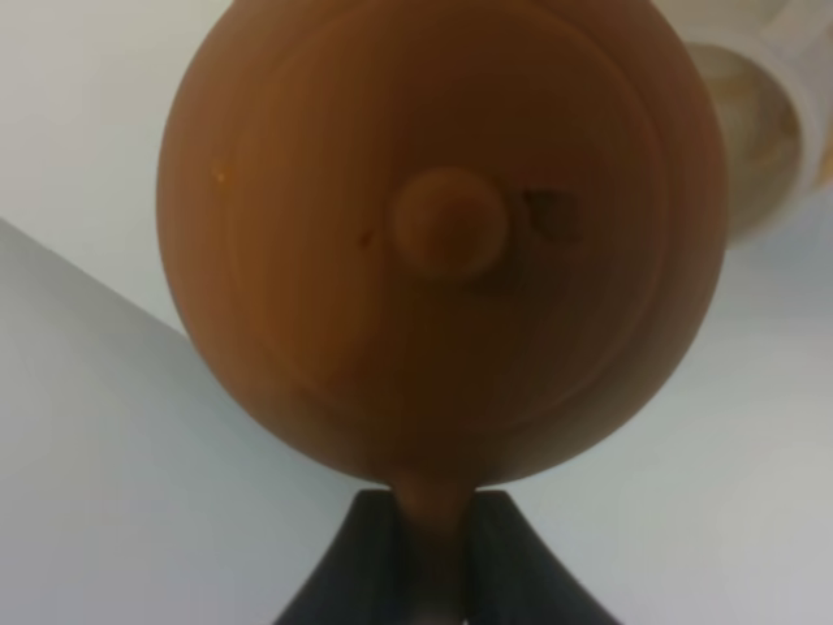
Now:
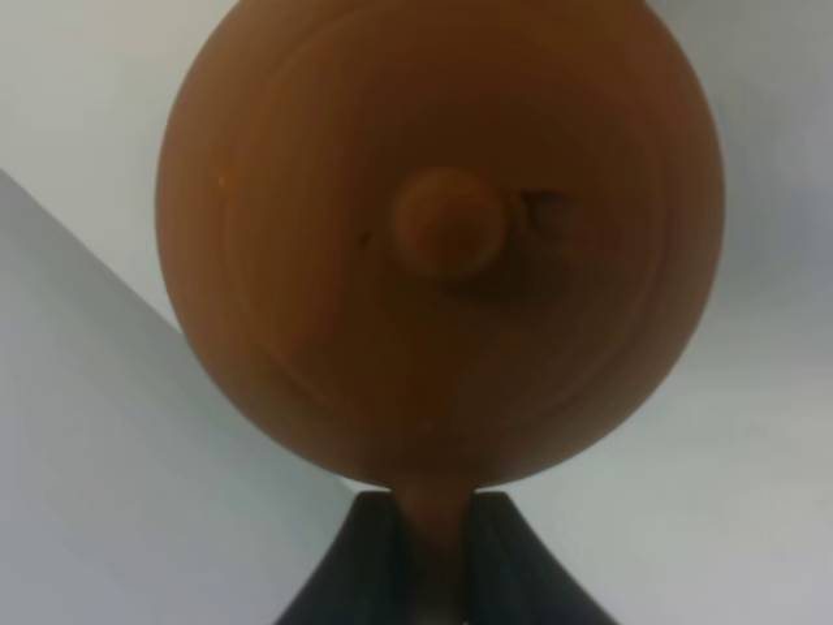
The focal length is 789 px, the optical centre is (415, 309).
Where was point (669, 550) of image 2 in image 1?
out of view
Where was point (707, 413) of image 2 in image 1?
out of view
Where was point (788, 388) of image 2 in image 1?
out of view
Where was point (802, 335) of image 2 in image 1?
out of view
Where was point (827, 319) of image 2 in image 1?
out of view
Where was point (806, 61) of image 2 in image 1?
out of view
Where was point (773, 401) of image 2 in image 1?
out of view
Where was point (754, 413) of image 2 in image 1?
out of view
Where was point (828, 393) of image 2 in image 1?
out of view
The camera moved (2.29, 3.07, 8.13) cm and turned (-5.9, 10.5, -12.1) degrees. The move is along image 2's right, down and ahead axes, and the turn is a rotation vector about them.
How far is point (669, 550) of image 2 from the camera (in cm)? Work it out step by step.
Same point in image 1: out of view, so can't triangulate
Estimated depth: about 28.7 cm
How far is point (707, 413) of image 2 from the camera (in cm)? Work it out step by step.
Same point in image 1: out of view, so can't triangulate
Estimated depth: about 23.4 cm
